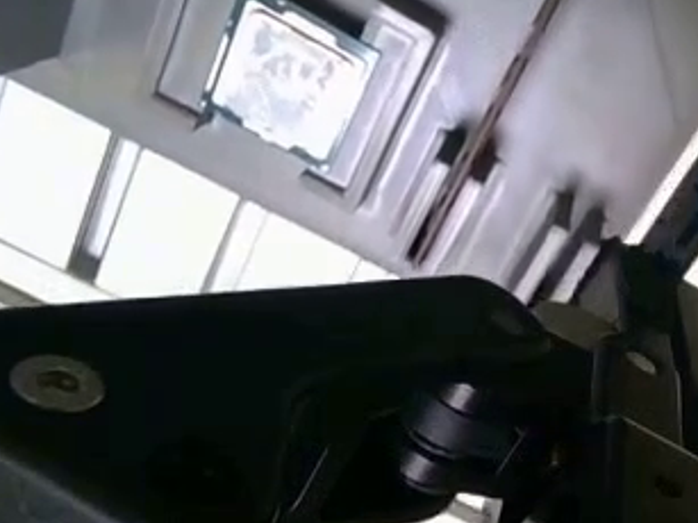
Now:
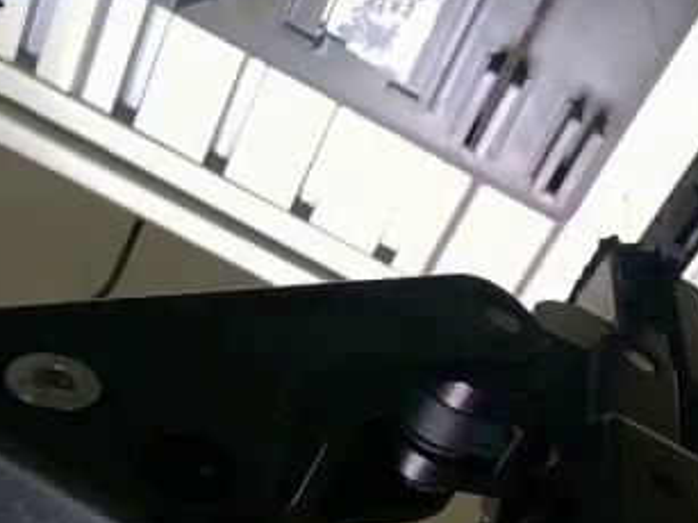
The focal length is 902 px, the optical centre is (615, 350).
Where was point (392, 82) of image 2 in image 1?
[308, 171]
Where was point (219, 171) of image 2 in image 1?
[89, 278]
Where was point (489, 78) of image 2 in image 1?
[443, 166]
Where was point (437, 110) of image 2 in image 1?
[374, 204]
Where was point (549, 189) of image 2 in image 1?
hidden
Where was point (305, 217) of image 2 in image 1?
hidden
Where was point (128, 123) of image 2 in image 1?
out of view
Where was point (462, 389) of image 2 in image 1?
moved
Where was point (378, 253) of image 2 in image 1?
hidden
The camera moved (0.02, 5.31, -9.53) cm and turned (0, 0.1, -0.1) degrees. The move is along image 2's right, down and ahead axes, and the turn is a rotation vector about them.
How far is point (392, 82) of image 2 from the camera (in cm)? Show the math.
Match in image 1: (308, 171)
Lens distortion: small
Without the rotation = (308, 171) rotated by (0, -0.1, 0.1) degrees = (307, 170)
Parallax in y = 170 - 82 = 88 px
Pixels from centre = 170 - 350 = -180 px
Depth = (focal length * move down - pixels from centre * move ahead) / parallax = (902 * 5.31 - (-180) * (-9.53)) / 88 = (4789.62 - 1715.4) / 88 = 3074.22 / 88 = 34.9 cm
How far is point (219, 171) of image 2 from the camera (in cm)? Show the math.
Match in image 1: (89, 278)
Lens distortion: small
Without the rotation = (89, 278) rotated by (0, -0.1, 0.1) degrees = (87, 277)
Parallax in x = 87 - 219 = -132 px
Pixels from centre = 87 - 615 = -528 px
Depth = (focal length * move right - pixels from centre * move ahead) / parallax = (902 * 0.02 - (-528) * (-9.53)) / (-132) = (18.04 - 5031.84) / (-132) = -5013.8 / (-132) = 38.0 cm
